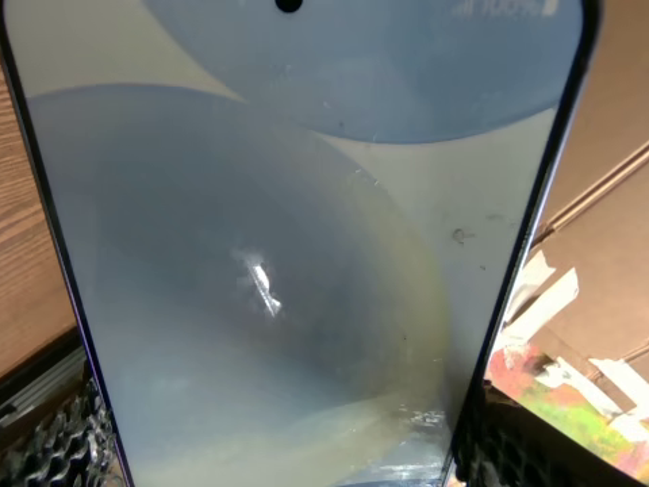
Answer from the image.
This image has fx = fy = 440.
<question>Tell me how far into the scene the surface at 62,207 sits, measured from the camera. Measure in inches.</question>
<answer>2.5 in</answer>
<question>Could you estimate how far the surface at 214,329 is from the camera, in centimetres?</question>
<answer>7.6 cm</answer>
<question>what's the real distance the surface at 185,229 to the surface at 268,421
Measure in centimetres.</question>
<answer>4.5 cm</answer>
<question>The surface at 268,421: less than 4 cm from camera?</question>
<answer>No</answer>
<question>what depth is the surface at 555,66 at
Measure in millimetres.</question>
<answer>57 mm</answer>
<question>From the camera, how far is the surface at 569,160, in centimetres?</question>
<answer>83.3 cm</answer>
